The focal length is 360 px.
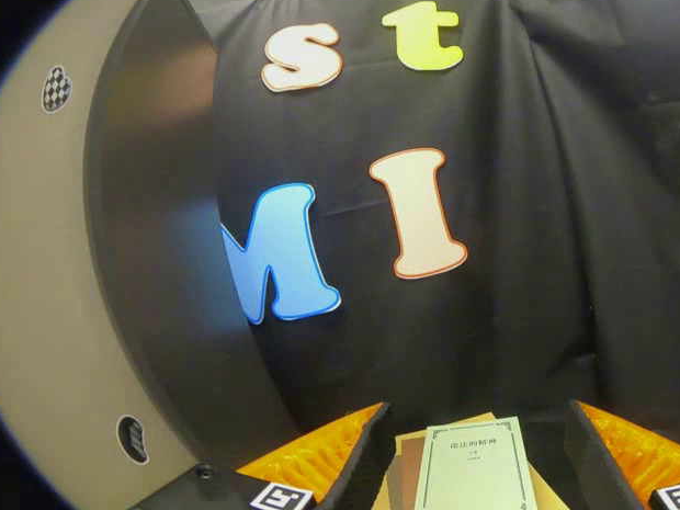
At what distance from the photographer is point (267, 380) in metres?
0.60

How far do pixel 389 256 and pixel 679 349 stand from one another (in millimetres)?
676

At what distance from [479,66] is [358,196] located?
0.50 m

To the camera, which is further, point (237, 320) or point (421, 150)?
point (421, 150)

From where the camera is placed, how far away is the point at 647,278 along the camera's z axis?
0.49m

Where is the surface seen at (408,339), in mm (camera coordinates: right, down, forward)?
(149, 219, 769)

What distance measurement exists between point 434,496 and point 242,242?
2.116 ft

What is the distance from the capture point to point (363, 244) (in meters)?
0.76

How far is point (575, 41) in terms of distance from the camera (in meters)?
0.54

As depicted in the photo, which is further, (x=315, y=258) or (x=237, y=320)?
(x=315, y=258)

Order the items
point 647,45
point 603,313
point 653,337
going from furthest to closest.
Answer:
point 603,313
point 653,337
point 647,45

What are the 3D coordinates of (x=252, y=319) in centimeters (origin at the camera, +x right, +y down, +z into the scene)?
(-20.2, 15.5, 75.8)

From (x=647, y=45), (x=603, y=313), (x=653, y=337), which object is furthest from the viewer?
(x=603, y=313)

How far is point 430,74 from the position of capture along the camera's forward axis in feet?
2.47

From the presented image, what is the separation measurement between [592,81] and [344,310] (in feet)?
2.67

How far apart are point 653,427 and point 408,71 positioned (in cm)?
118.4

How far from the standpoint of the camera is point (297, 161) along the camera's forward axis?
75.6 centimetres

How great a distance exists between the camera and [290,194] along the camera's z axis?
0.74 meters

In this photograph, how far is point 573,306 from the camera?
66.3cm

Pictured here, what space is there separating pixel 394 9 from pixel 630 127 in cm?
73.6

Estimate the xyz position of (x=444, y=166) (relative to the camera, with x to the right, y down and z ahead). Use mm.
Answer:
(228, -233, 750)

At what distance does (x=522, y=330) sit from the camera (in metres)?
0.73
